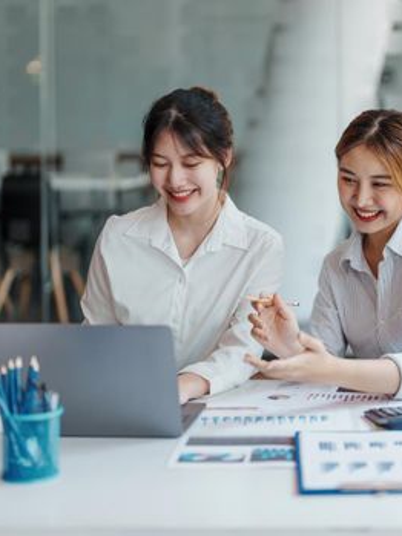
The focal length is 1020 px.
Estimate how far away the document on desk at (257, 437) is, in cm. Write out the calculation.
Edges: (189, 428), (367, 427)
Real size across the line of sight ≈ 29.7 cm
Size in pixels = √((367 - 189)² + (428 - 427)²) = 178 px
Depth = focal length · real size / size in pixels = 1020 · 29.7 / 178 = 170.2 cm
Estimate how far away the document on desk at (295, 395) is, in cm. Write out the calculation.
Edges: (201, 400), (389, 400)
Real size across the line of sight ≈ 37.2 cm
Size in pixels = 389 - 201 = 188 px
Depth = focal length · real size / size in pixels = 1020 · 37.2 / 188 = 201.8 cm
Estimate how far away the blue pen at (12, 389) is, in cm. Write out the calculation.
Edges: (12, 358), (14, 413)
Real size across the line of sight ≈ 8.0 cm
Size in pixels = √((14 - 12)² + (413 - 358)²) = 55 px
Depth = focal length · real size / size in pixels = 1020 · 8.0 / 55 = 148.4 cm
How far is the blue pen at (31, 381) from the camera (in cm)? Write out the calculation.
Edges: (31, 357), (34, 413)
Real size across the line of sight ≈ 8.3 cm
Size in pixels = √((34 - 31)² + (413 - 357)²) = 56 px
Depth = focal length · real size / size in pixels = 1020 · 8.3 / 56 = 151.2 cm
